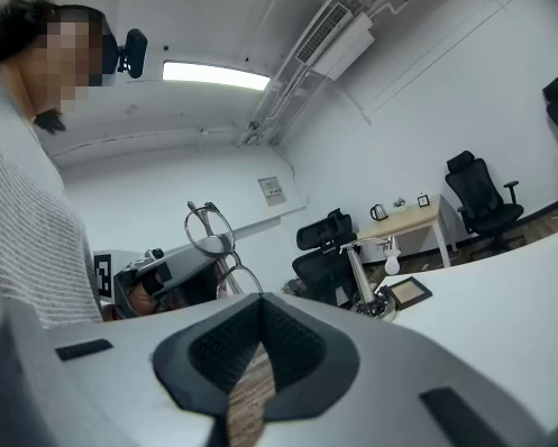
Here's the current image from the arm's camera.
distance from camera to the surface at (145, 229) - 74.8 in.
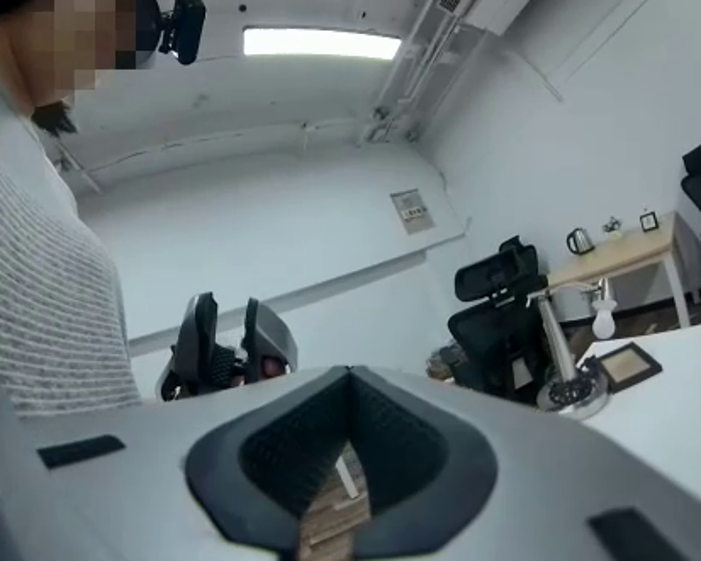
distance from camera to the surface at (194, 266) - 87.9 in.
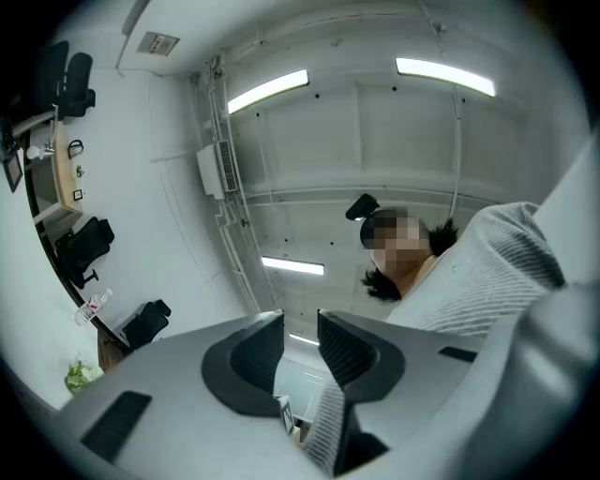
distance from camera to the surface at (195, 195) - 93.5 in.
